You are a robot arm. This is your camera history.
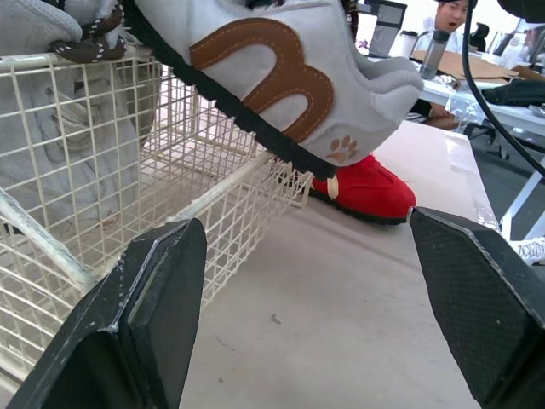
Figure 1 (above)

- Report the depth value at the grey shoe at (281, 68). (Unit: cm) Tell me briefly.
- I'd estimate 15cm.
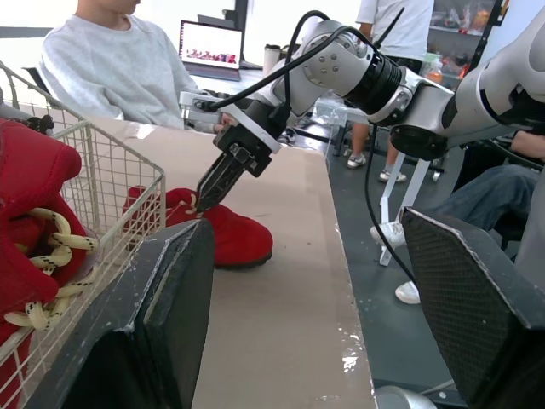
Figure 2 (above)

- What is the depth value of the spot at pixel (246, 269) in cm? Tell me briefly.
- The depth is 37cm.
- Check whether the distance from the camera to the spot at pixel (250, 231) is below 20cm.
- no
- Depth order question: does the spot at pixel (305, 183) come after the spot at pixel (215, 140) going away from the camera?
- yes
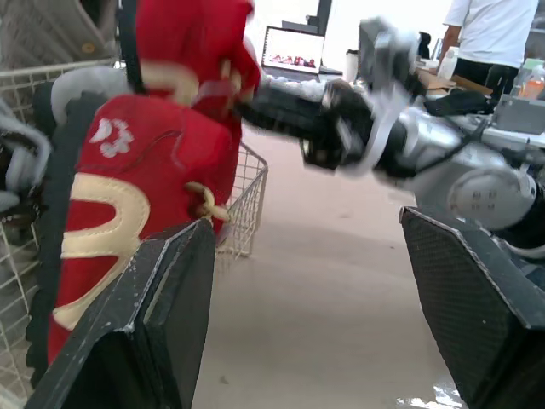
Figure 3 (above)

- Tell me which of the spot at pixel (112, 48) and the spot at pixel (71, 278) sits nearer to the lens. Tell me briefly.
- The spot at pixel (71, 278) is nearer the lens.
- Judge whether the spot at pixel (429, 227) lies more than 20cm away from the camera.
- no
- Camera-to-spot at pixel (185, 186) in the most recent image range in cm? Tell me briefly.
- That's 15cm.
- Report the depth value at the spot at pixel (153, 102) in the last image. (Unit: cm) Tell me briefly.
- 16cm.
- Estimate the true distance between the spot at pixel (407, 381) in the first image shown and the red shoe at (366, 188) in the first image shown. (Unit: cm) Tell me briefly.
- roughly 18cm
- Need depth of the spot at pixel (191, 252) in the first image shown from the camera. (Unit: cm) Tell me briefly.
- About 8cm from the camera.
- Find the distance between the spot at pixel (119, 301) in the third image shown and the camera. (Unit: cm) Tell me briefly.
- About 6cm.
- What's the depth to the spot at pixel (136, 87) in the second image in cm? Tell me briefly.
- Its depth is about 99cm.
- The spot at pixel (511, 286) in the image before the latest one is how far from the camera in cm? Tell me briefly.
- 6cm from the camera.
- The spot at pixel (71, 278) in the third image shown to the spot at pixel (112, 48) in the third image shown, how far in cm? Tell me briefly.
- roughly 22cm
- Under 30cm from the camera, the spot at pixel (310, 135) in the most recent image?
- yes
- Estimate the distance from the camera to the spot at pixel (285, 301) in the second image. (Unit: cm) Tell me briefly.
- Somewhere near 34cm.
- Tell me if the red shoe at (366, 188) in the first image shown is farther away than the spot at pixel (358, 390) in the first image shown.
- yes
